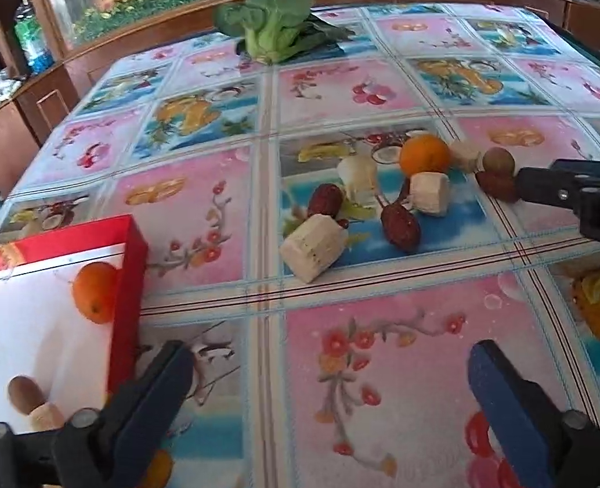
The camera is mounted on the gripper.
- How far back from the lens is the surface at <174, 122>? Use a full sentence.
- The camera sees the surface at <174, 122> at a depth of 336 mm.
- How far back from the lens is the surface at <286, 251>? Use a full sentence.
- The camera sees the surface at <286, 251> at a depth of 181 mm.
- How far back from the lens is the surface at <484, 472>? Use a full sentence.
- The camera sees the surface at <484, 472> at a depth of 109 mm.
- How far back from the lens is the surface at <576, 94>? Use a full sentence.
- The camera sees the surface at <576, 94> at a depth of 285 mm.
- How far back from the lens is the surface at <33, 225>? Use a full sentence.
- The camera sees the surface at <33, 225> at a depth of 265 mm.
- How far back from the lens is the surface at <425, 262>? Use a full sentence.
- The camera sees the surface at <425, 262> at a depth of 182 mm.
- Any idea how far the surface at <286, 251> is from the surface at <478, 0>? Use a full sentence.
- The real-world distance between the surface at <286, 251> and the surface at <478, 0> is approximately 1441 mm.
